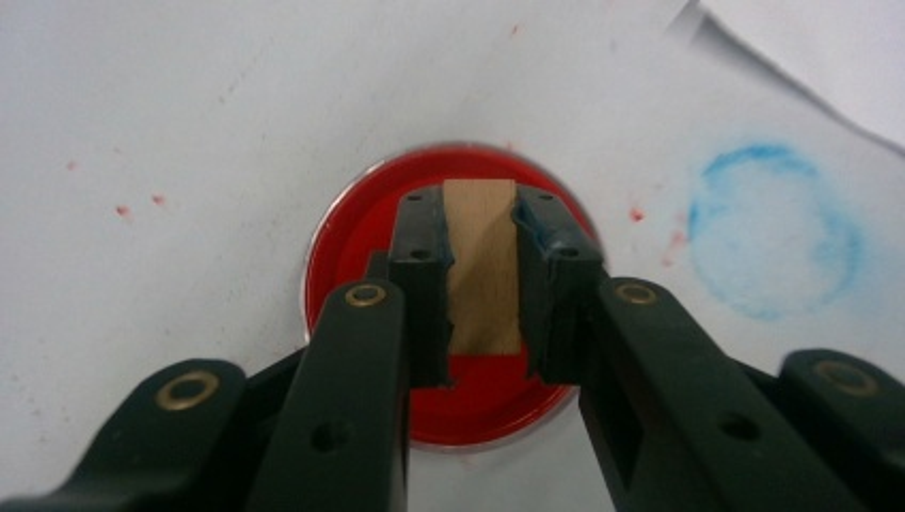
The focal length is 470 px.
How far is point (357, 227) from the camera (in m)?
0.12
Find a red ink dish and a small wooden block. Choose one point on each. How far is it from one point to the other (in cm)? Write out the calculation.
Red ink dish: at (498, 402), depth ~ 11.4 cm
Small wooden block: at (479, 199), depth ~ 10.0 cm
Offset in the image plane ~ 4.9 cm
Depth offset = 11.4 - 10.0 = 1.4 cm
Straight-line distance = sqrt(offset in the image plane**2 + depth offset**2) = sqrt(4.9**2 + 1.4**2) = 5.1 cm
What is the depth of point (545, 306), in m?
0.08
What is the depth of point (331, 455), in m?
0.05
